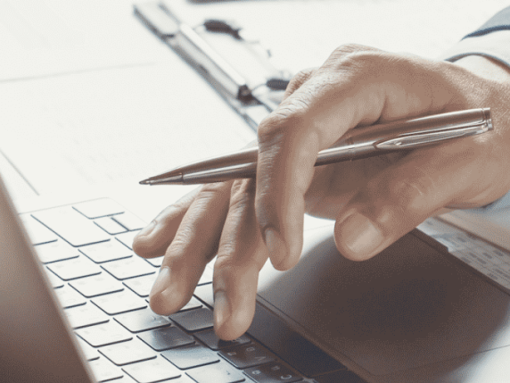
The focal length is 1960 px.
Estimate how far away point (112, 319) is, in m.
0.63
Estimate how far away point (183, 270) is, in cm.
64.0
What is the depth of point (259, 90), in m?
0.81
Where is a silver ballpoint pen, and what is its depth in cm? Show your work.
Location: (343, 147)
Edges: (141, 182), (490, 120)
Apparent size = sqrt((490 - 141)**2 + (182 - 120)**2) = 354 px
Physical size ~ 12.3 cm
Distance from the camera = focal length * physical size / apparent size = 1960 * 12.3 / 354 = 68.1 cm
